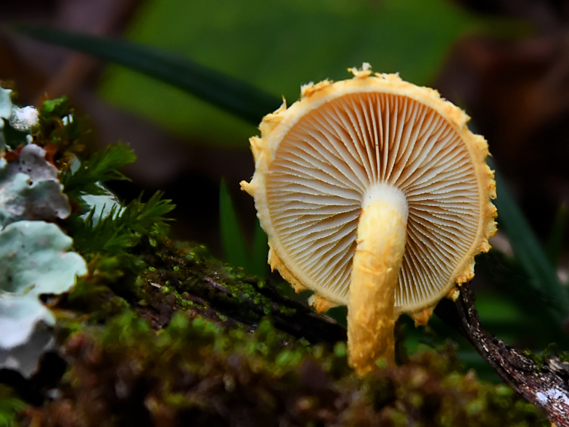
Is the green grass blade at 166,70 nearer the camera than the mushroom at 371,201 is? no
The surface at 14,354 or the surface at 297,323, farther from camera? the surface at 297,323
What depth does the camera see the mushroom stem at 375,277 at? about 11 centimetres
